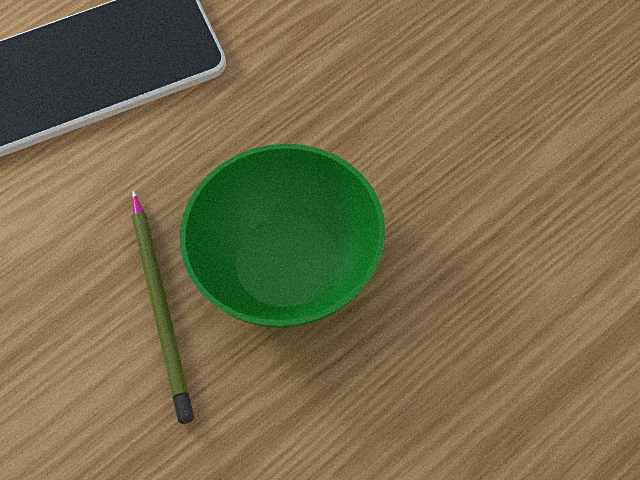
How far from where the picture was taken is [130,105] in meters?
0.702

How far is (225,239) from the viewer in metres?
0.653

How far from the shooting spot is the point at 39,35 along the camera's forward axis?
0.725m

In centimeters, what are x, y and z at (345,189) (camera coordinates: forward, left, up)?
(64.7, -1.3, 2.7)

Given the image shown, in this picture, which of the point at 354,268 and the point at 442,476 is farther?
the point at 354,268

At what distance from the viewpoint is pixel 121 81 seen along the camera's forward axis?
70.6cm

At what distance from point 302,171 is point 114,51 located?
0.147m

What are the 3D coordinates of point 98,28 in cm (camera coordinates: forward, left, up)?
(72.5, 13.1, 12.5)

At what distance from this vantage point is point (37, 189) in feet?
2.246

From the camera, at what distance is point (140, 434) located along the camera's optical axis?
615 millimetres

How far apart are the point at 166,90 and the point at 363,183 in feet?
0.470

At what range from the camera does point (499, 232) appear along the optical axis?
65.8cm

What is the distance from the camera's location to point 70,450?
2.009ft

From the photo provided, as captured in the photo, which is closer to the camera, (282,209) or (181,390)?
(181,390)

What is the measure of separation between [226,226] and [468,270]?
0.131 m

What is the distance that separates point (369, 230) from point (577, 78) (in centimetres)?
16.5

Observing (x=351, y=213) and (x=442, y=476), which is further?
(x=351, y=213)
